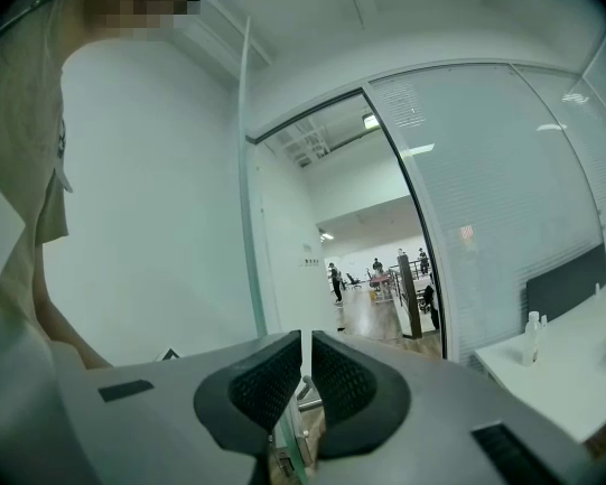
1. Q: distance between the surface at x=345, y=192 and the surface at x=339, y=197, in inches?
5.1 in
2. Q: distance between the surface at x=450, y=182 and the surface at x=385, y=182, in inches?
78.4 in
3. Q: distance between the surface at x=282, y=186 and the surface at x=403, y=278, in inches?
81.5 in
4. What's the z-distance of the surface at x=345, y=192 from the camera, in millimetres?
2654 mm
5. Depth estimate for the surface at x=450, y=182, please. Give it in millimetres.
596 mm
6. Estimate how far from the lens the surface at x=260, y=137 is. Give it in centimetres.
116.2 cm
